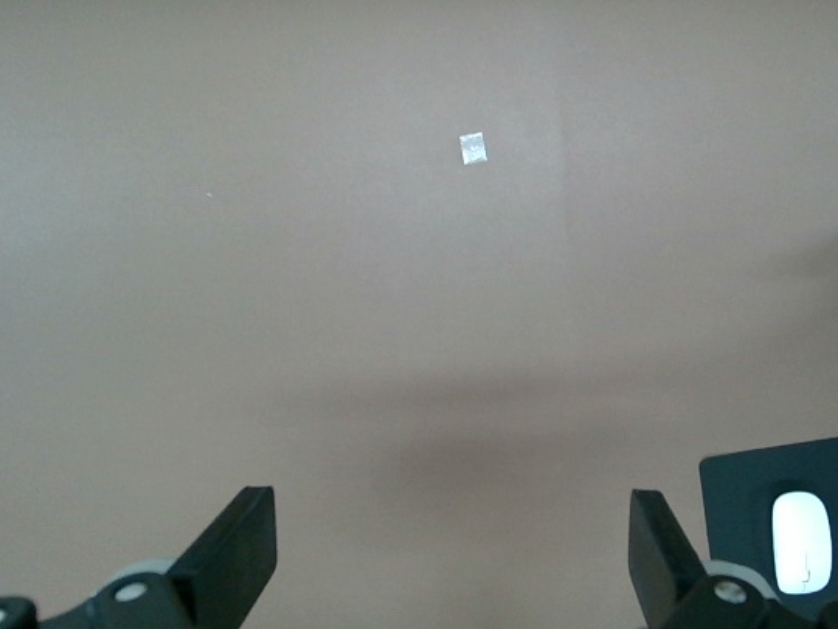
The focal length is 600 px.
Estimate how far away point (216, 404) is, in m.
0.639
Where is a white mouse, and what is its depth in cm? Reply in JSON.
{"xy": [803, 533], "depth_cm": 63.0}
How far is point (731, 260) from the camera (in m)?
0.628
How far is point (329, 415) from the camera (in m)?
0.640
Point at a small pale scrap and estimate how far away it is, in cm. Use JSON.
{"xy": [472, 143], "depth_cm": 62.1}
